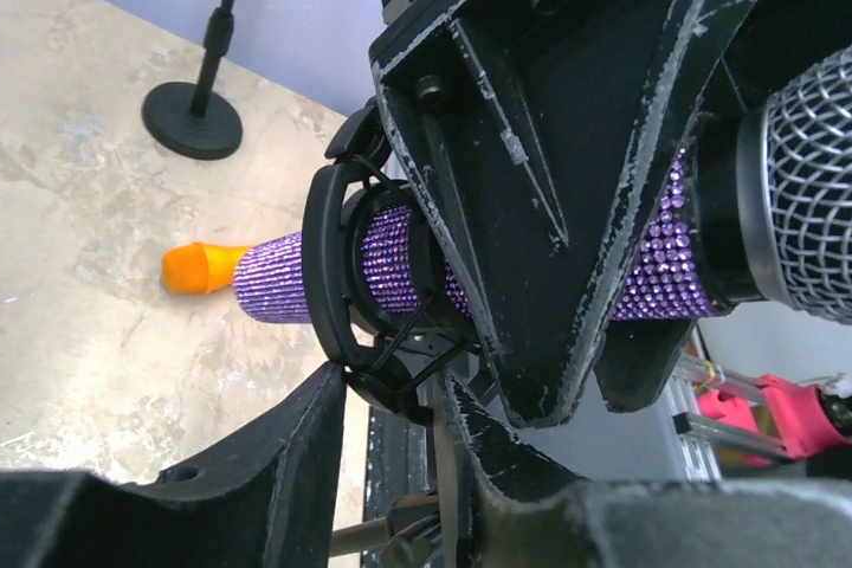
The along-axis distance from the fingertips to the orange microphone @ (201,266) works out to 24.0 cm.
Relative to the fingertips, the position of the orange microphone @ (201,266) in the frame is higher.
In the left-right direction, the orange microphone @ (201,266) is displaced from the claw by 18.4 cm to the left.
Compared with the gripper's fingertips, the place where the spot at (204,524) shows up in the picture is lower.
